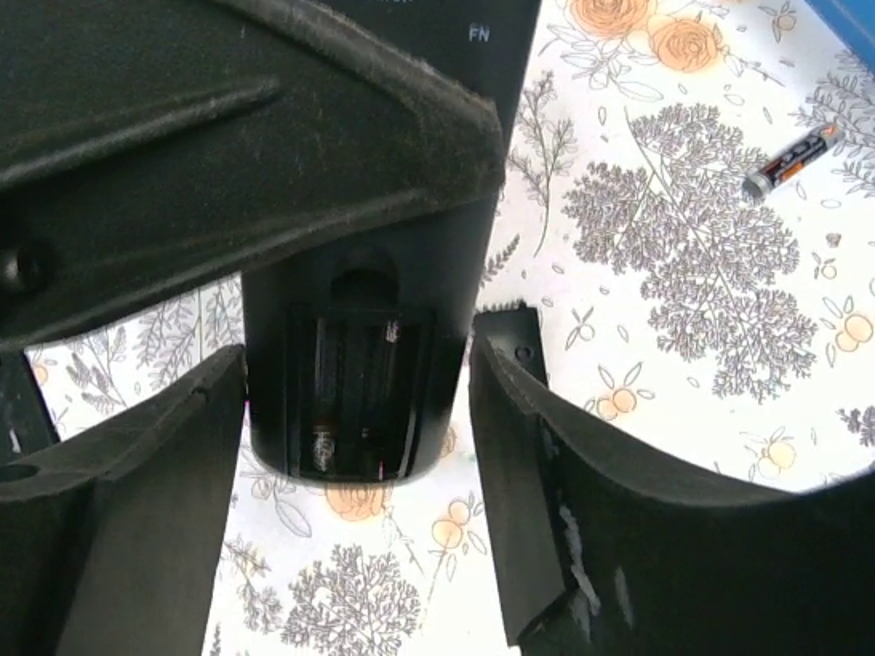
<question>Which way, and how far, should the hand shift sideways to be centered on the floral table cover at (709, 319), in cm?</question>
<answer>Right by 14.4 cm.</answer>
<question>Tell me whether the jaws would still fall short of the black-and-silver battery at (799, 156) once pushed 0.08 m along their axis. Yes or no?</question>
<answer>Yes.</answer>
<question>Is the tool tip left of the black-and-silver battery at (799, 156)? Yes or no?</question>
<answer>Yes.</answer>
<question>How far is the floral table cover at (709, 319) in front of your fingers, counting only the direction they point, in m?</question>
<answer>0.073 m.</answer>
